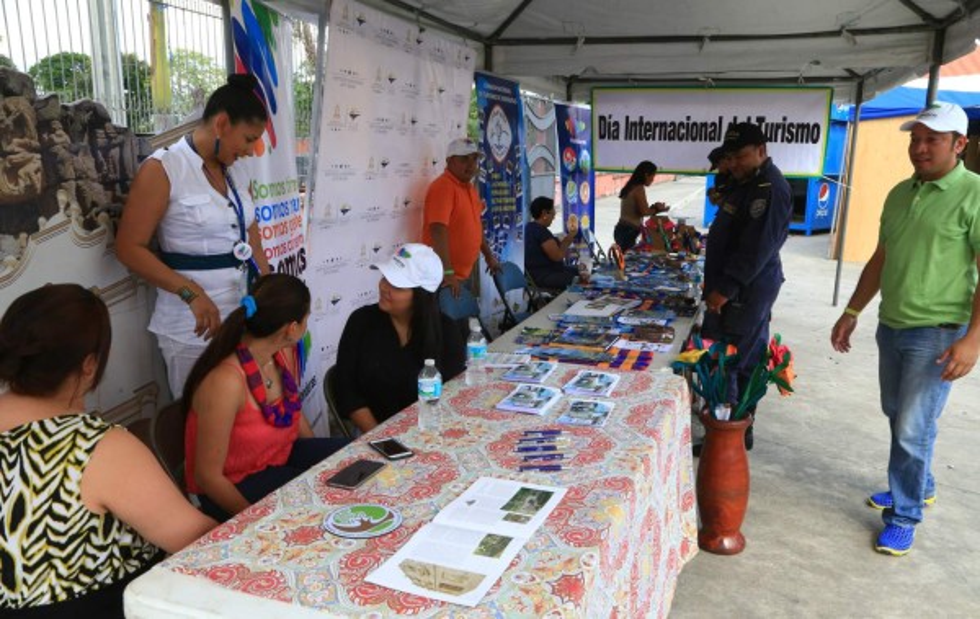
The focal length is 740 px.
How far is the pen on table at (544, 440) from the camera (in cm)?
191.9
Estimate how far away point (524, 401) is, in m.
2.23
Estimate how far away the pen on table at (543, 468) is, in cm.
175.1
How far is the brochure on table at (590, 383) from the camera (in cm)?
237.7
